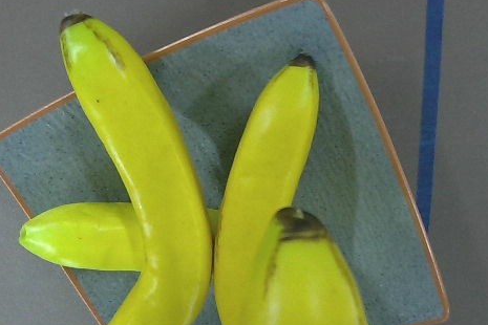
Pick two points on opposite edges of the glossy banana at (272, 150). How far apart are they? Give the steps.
Actual span: about 14.2 cm
Edge pixels: (218, 308), (306, 54)
Apparent span = sqrt((306 - 218)^2 + (308 - 54)^2) = 269 px
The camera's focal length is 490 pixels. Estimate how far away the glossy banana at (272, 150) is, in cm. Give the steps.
Depth = focal length * actual span / apparent span = 490 * 14.2 / 269 = 25.9 cm
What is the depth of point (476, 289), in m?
0.36
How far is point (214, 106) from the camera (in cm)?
28.3
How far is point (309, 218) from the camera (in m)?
0.15
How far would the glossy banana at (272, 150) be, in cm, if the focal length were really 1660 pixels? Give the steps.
Depth = focal length * actual span / apparent span = 1660 * 14.2 / 269 = 87.6 cm
